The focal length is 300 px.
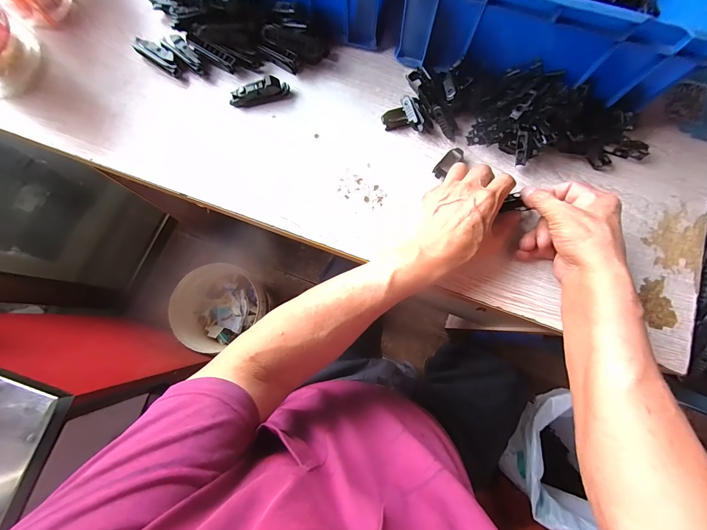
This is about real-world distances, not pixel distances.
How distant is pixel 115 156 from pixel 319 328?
1.270ft

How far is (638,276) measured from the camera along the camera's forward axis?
0.36 metres

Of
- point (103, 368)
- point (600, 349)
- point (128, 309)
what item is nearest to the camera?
point (600, 349)

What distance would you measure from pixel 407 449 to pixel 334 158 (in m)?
0.35

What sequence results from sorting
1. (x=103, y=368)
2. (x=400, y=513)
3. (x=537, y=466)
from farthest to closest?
(x=103, y=368)
(x=537, y=466)
(x=400, y=513)

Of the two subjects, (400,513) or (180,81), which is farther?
(180,81)

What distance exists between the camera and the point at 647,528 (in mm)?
205

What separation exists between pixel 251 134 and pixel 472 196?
300 mm

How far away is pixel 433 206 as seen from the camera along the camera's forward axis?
337 millimetres

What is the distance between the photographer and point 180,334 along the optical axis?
98.5cm

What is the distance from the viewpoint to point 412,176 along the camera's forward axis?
38.6 cm

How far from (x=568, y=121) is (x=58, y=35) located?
0.69m

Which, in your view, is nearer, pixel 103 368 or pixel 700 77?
pixel 700 77

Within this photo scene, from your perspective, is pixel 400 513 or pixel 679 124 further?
pixel 679 124

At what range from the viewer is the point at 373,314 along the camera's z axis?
12.67 inches

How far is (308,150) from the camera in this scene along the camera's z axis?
397 mm

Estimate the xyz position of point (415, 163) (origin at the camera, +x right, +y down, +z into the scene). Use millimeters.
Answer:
(81, -133, 391)

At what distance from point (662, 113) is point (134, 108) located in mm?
735

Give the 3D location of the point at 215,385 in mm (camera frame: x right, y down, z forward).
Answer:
(-120, 105, 258)

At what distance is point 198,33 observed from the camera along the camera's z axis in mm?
392

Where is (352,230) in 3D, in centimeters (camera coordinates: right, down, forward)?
(-0.2, -4.4, 37.8)

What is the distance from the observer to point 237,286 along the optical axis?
3.414 feet

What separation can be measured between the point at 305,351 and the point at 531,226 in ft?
1.02
